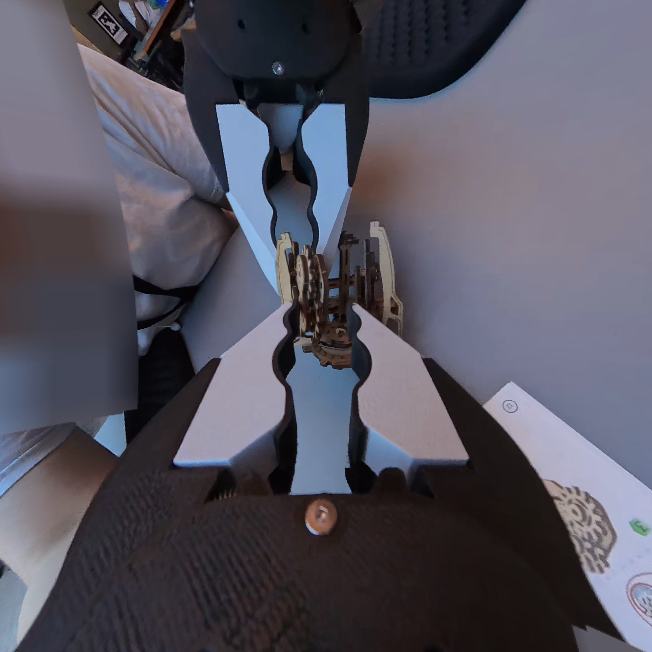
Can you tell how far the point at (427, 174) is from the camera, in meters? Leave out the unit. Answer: 0.222
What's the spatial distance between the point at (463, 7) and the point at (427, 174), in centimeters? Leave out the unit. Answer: 15.0
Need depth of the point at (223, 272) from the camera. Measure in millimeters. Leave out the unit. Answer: 370
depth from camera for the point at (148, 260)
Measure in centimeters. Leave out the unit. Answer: 32.2
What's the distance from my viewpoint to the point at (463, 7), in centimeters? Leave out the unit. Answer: 23.2
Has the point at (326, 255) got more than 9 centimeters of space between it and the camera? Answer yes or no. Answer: yes
